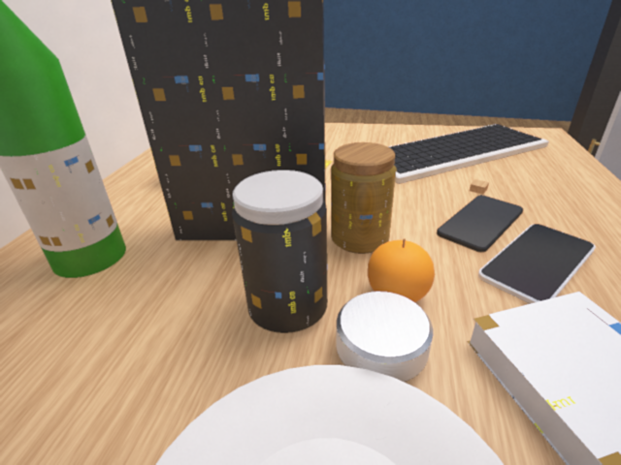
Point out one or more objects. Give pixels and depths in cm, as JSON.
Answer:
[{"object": "jar", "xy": [362, 196], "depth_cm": 43.4}, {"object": "can", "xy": [384, 335], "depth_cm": 32.6}, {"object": "keyboard", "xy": [460, 150], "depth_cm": 72.1}]

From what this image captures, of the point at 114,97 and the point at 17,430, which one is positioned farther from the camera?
the point at 114,97

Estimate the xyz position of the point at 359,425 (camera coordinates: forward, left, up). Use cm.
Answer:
(28.9, -3.7, -14.6)

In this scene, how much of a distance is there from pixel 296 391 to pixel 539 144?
2.314 feet

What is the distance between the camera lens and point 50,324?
1.309 ft

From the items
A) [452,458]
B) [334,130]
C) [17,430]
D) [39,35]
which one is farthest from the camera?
[334,130]

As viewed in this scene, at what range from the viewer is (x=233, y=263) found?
47.7cm

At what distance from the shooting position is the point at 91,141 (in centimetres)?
67.0

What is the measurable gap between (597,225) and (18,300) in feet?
2.394

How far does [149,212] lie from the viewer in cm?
59.3

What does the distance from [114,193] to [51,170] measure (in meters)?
0.269

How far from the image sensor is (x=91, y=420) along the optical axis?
0.307m

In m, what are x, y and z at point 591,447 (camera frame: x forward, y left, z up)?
(0.248, -0.182, -0.139)

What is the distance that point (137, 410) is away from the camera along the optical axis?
1.029ft

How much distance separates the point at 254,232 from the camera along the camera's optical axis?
1.025 feet

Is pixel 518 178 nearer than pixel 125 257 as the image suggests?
No

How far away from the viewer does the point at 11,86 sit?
348 mm

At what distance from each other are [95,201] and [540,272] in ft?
1.681
